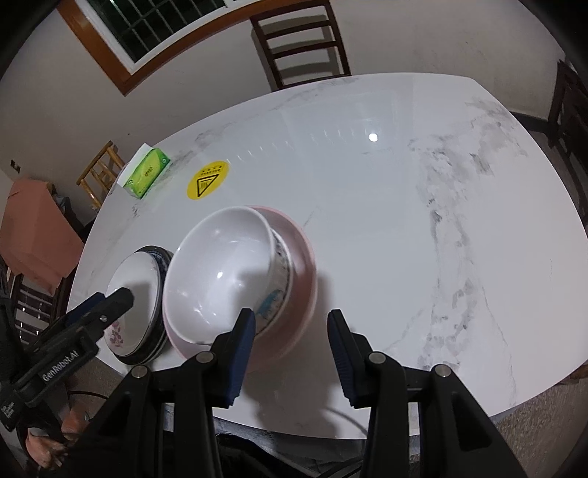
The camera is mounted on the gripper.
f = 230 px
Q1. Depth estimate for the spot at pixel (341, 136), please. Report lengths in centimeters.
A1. The depth of the spot at pixel (341, 136) is 33.4 centimeters.

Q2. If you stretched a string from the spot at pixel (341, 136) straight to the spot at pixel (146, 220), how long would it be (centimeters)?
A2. The spot at pixel (341, 136) and the spot at pixel (146, 220) sit about 43.5 centimeters from each other.

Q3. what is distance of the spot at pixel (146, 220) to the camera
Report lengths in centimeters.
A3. The estimated depth of the spot at pixel (146, 220) from the camera is 42.6 centimeters.

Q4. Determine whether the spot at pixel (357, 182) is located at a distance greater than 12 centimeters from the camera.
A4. Yes.

